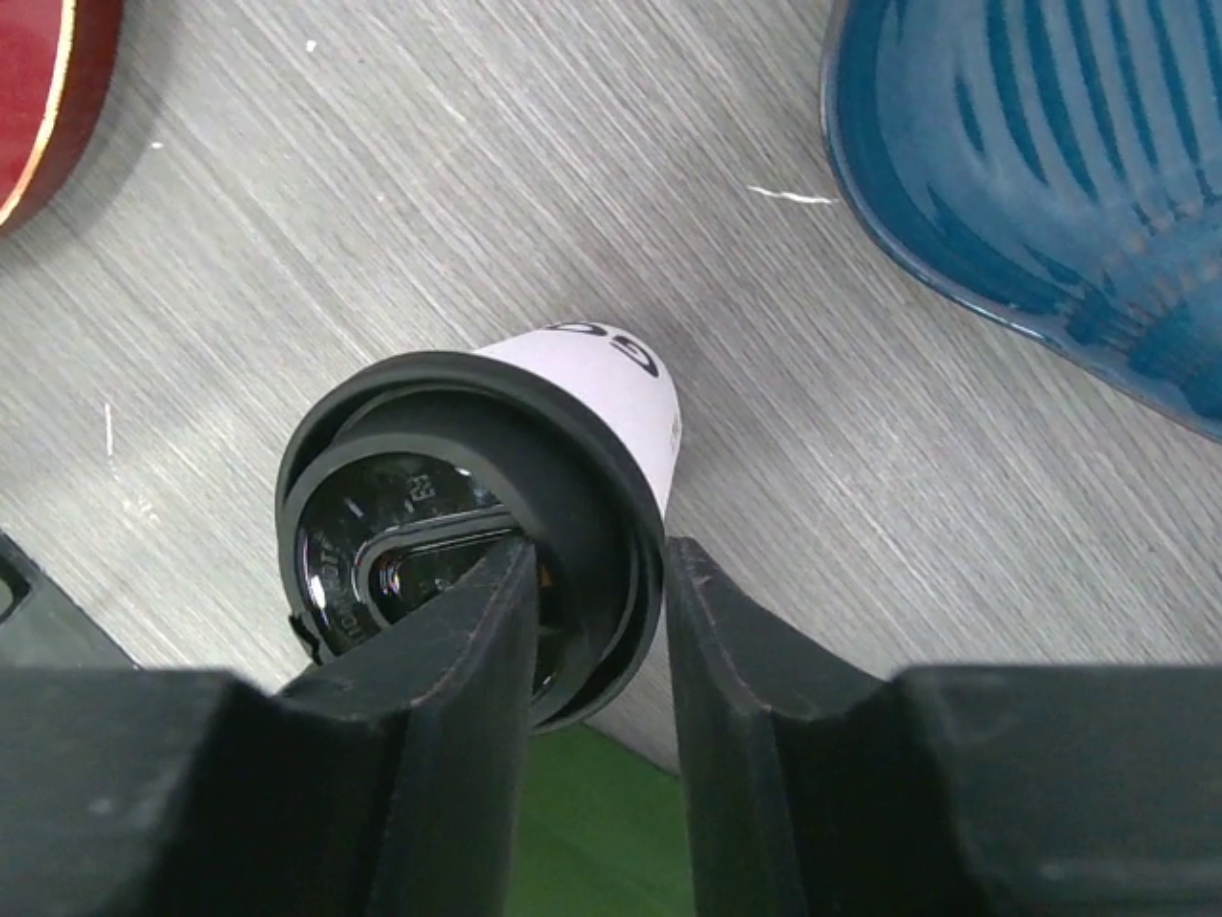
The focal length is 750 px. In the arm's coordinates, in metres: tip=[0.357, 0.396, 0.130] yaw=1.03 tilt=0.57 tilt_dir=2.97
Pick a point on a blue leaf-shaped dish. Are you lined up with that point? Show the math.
Blue leaf-shaped dish: at (1024, 148)
Going straight down, the gripper lands at: (599, 547)
Gap right in the picture ≈ 0.087 m
Gap up in the picture ≈ 0.079 m
Picture right, in the arm's axes = (cos(yaw), sin(yaw)) = (cos(1.03), sin(1.03)) = (0.515, 0.857)
Picture up, in the arm's axes = (-sin(yaw), cos(yaw)) = (-0.857, 0.515)
Move = gap right × picture right + gap up × picture up = 0.087 × (0.515, 0.857) + 0.079 × (-0.857, 0.515) = (-0.023, 0.115) m
Target = tip + move = (0.357, 0.396) + (-0.023, 0.115) = (0.334, 0.511) m
Length of the move = √((-0.023)² + 0.115²) = 0.117 m
Lined up (within 0.02 m)? 0.117 ≥ 0.02, so no
